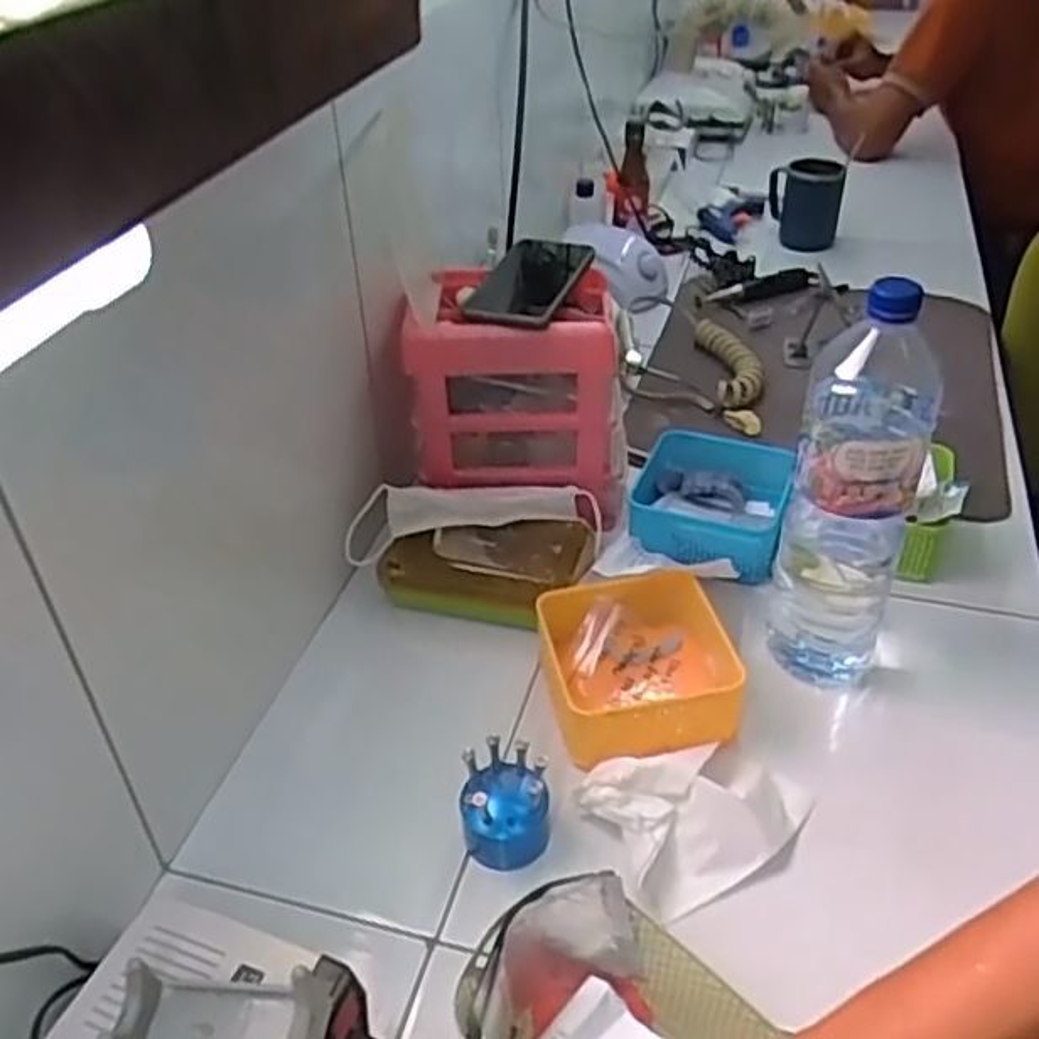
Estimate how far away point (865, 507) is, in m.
0.659
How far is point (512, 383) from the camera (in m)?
0.834
